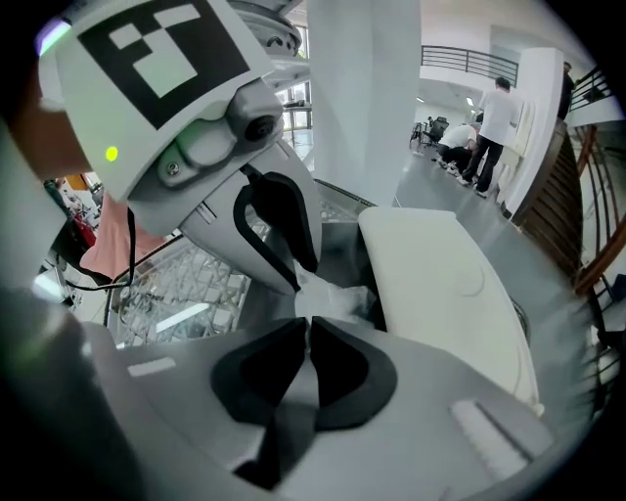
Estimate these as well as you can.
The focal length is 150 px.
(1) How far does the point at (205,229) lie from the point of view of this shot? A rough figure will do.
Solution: 4 in
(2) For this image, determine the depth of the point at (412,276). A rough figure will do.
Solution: 4 in
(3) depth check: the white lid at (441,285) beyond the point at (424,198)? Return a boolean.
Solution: False
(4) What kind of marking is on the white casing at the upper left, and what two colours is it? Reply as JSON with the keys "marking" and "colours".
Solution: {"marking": "square fiducial marker", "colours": ["black", "white"]}
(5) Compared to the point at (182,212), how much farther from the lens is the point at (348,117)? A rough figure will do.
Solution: 9 in
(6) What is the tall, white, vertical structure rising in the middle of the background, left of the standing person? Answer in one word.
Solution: Pillar
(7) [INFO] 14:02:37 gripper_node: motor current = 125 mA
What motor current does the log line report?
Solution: The log line reports a motor current of 125 mA.
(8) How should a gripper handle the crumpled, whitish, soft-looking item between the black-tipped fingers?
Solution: Pinch it gently.
